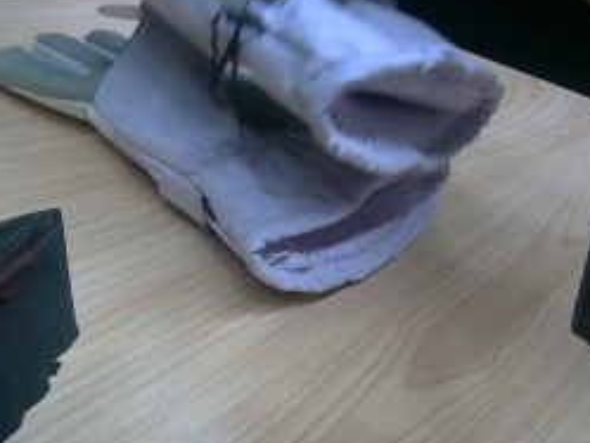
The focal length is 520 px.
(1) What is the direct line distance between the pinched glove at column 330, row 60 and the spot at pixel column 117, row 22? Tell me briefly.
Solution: Roughly 31.6 cm in a straight line.
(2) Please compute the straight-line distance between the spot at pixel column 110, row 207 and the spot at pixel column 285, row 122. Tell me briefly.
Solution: They're about 8.3 cm apart.
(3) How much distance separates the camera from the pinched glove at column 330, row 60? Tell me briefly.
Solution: Looks like 16.5 cm.
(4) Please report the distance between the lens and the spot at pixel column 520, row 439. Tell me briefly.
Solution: Around 15.5 cm.
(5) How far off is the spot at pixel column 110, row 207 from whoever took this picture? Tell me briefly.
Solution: The camera is 21.3 cm from the spot at pixel column 110, row 207.
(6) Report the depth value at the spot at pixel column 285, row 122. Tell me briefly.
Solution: The depth is 22.6 cm.
